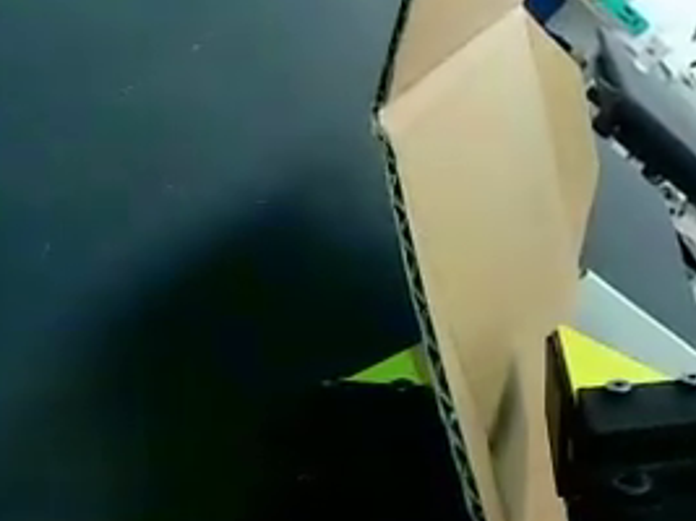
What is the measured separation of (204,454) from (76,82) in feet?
0.503

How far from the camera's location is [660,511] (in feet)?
0.215

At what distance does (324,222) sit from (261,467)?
0.119m

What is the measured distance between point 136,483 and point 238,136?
0.163m

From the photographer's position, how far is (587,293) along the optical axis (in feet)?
0.874

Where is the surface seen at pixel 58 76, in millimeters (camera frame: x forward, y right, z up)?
(201, -126, 65)

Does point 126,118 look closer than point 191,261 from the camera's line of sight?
No

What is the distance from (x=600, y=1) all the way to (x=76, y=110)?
439.7 centimetres

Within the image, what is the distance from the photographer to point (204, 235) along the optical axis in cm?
20.3

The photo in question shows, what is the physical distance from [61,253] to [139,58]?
0.390 ft

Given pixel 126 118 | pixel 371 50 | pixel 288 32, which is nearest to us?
pixel 126 118

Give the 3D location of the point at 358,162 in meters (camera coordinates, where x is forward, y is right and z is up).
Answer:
(0.290, 0.005, 0.052)

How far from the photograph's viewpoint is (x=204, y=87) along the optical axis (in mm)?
255

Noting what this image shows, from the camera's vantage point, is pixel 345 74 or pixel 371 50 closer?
pixel 345 74

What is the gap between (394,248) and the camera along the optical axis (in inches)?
10.25

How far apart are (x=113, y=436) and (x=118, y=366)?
0.022 meters

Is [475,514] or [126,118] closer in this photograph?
[475,514]

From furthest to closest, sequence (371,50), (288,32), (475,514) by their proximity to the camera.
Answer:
(371,50)
(288,32)
(475,514)

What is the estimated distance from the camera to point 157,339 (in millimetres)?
166

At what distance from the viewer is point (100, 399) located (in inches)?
5.63

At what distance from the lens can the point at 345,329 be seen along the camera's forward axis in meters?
0.211

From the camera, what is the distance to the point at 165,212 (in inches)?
7.80

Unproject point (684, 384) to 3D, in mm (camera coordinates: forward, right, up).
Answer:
(84, 57, -25)
